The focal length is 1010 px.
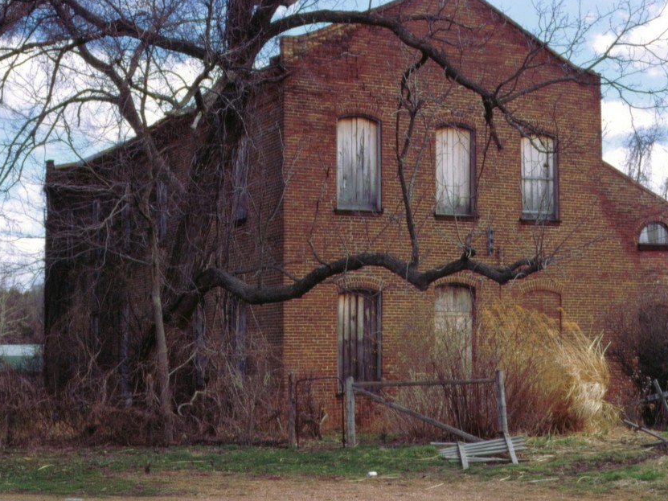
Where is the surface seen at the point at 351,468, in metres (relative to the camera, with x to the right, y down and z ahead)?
(0.26, 3.16, 14.57)

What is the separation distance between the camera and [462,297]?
23.8 meters

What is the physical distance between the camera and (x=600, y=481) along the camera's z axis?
1247 cm

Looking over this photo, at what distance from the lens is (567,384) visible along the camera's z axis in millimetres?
18242

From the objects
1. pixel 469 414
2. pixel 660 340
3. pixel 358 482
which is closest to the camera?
pixel 358 482

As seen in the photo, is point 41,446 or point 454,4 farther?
point 454,4

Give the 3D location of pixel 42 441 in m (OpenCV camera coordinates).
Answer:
(-5.37, 3.50, 18.51)

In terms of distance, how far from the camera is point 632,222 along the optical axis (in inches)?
1031

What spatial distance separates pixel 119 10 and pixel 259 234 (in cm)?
523

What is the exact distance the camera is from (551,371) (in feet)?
58.5

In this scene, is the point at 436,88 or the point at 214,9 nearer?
the point at 214,9

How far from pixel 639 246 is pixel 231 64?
12.8 m

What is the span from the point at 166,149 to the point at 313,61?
406 centimetres

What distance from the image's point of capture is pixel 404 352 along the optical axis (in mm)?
19367

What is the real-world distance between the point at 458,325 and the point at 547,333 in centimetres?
218

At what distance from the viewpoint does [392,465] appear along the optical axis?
14696mm

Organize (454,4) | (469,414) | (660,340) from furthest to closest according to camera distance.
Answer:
(454,4)
(660,340)
(469,414)

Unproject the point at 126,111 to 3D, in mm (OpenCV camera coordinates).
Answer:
(-3704, -2484, 17975)

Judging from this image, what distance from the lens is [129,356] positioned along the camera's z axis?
20.2 m

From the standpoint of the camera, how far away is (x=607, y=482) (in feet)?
40.6

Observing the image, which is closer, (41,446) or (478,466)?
(478,466)

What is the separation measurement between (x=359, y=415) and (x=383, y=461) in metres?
6.82

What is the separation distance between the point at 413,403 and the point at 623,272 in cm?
1027
